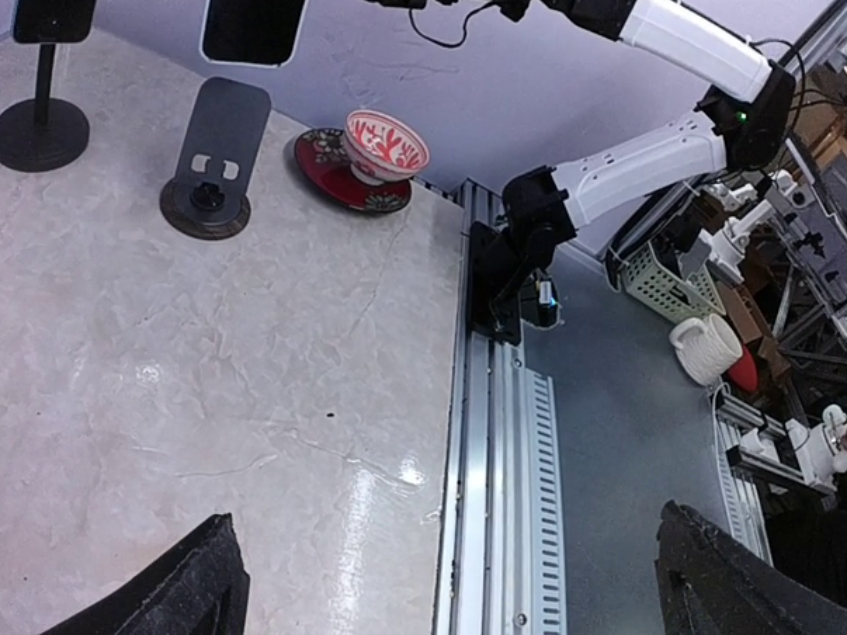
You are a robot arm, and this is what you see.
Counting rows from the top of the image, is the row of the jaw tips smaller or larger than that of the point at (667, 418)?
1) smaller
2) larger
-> 2
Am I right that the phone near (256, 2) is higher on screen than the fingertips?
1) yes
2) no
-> 1
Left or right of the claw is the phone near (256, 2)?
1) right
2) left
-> 2
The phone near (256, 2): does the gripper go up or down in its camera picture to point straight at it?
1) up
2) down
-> 1
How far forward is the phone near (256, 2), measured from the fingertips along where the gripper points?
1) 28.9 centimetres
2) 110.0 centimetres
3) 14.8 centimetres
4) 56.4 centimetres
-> 1
